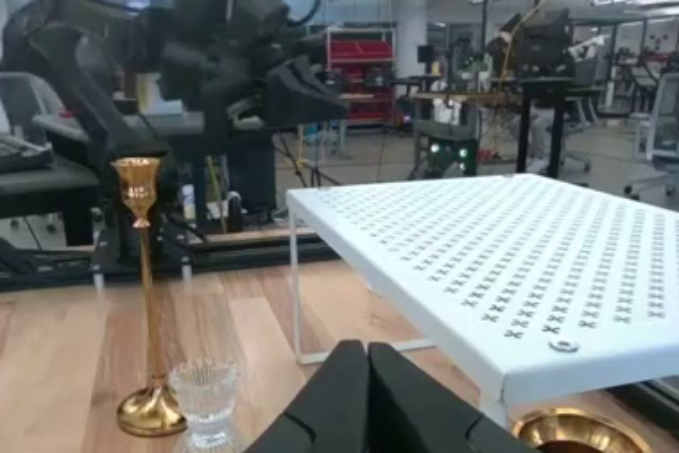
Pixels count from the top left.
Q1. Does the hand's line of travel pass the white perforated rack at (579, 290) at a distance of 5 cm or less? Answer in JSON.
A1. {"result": false}

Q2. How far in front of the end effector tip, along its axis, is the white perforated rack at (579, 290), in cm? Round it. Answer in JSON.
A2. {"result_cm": 13}

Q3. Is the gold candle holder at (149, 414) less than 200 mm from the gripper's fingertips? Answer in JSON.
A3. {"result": false}

